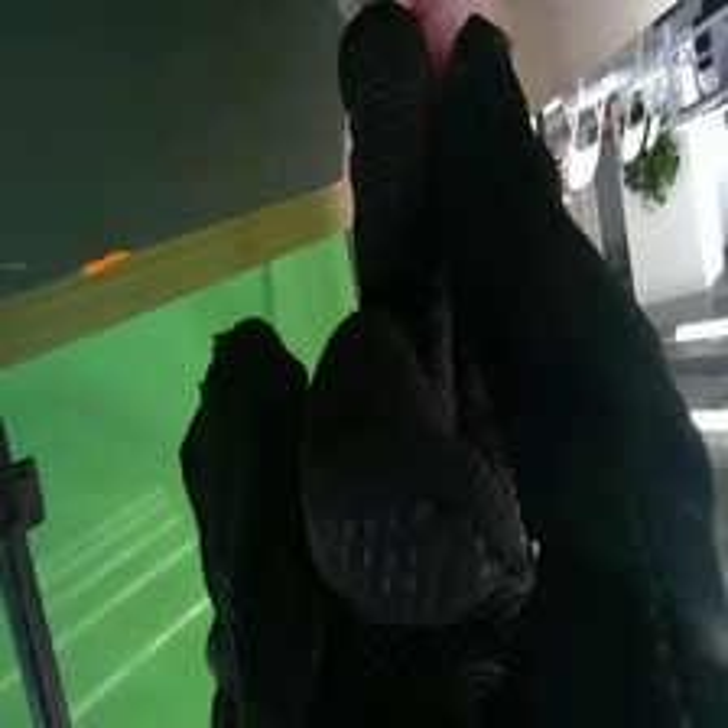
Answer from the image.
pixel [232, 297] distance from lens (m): 1.17
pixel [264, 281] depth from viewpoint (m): 1.24
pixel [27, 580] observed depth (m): 0.28
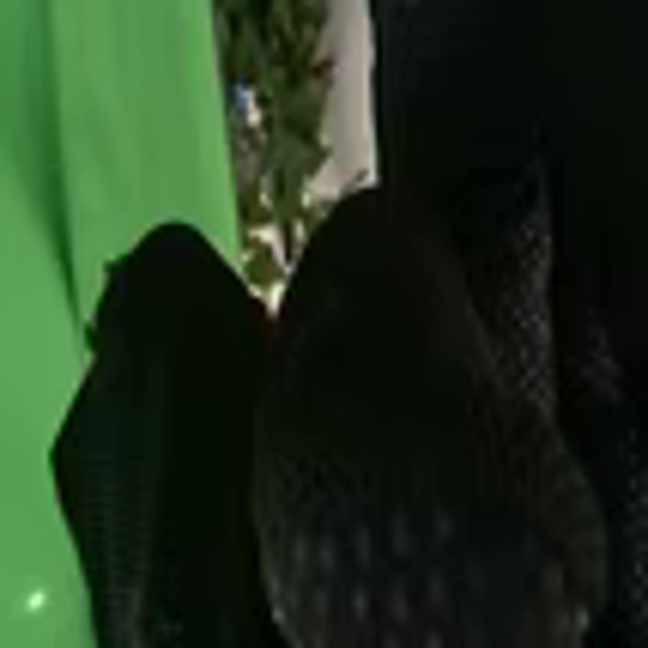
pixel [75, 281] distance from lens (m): 1.27
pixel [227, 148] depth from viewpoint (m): 1.45
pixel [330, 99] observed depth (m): 3.22
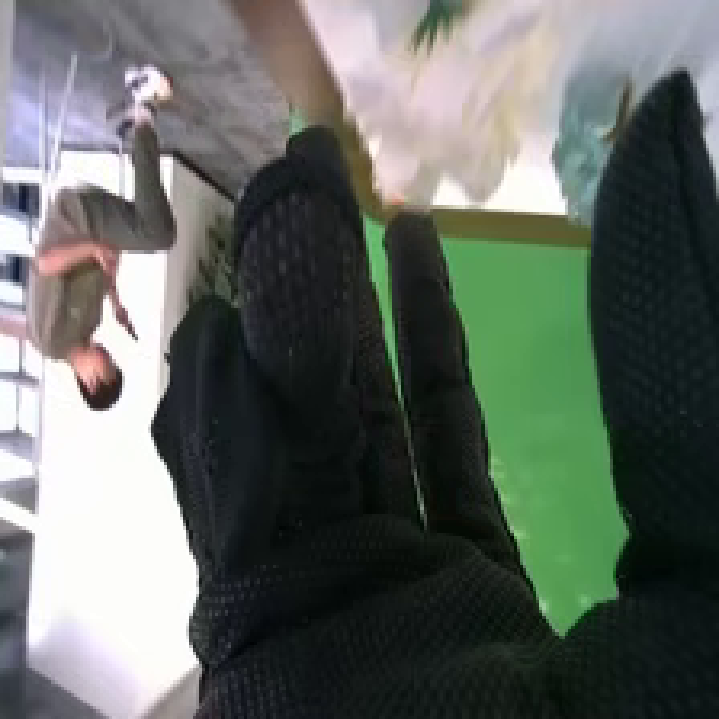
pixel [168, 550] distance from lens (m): 2.58
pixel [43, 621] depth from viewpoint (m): 2.67
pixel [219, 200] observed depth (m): 2.87
